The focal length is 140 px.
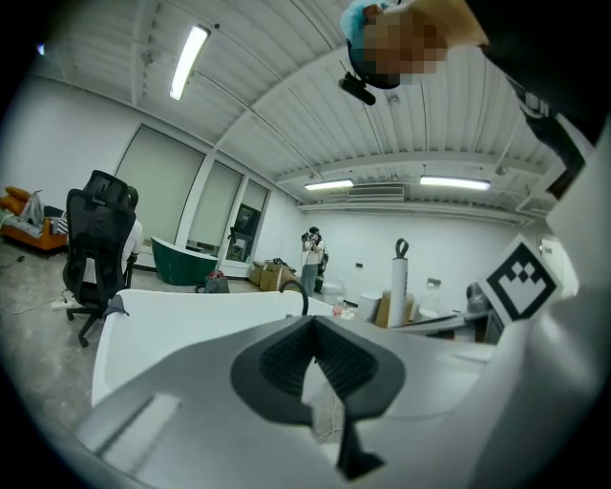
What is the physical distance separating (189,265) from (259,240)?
1.835 metres

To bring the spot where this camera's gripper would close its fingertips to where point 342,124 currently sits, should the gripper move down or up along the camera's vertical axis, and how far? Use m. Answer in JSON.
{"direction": "up", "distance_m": 1.743}

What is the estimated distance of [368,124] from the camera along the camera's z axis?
1.523 meters

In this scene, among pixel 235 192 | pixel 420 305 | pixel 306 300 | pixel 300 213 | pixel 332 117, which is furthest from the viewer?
pixel 300 213

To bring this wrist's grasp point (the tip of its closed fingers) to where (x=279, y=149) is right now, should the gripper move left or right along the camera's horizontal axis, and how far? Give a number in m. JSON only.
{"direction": "left", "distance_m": 0.562}

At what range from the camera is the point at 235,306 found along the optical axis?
905 millimetres

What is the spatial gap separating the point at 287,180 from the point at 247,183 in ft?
3.354

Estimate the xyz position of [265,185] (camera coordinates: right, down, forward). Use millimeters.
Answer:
(-1107, -1541, 3527)

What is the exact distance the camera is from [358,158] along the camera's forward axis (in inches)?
86.61

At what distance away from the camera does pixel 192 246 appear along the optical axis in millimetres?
2484

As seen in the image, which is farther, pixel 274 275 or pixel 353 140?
pixel 274 275

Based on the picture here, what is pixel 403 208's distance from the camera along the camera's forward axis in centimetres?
271.2

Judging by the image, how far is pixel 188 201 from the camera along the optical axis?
2246 mm

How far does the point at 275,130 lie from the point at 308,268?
225.5 cm

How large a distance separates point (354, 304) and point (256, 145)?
160.70 inches

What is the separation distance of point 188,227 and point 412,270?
15.477 ft

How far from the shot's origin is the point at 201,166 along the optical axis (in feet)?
7.508

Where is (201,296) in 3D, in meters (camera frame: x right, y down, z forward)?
(-0.668, 0.329, 0.754)

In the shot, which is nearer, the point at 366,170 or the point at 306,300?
the point at 306,300

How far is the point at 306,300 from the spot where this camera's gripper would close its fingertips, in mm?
484

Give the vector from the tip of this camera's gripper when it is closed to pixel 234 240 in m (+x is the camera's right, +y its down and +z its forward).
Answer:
(-1.084, -0.115, 1.849)

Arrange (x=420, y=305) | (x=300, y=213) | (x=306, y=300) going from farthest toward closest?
(x=300, y=213), (x=420, y=305), (x=306, y=300)

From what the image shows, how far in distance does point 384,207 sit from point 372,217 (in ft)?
1.673

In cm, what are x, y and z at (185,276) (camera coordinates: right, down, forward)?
(-196.5, 51.6, 186.8)

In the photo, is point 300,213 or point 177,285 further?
point 300,213

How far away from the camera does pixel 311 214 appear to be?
4.534 meters

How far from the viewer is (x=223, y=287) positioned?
1.731 metres
